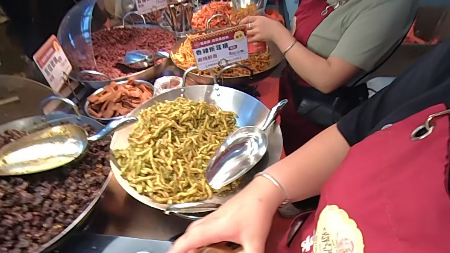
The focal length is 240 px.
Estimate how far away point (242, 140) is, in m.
0.557
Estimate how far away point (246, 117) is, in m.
0.540
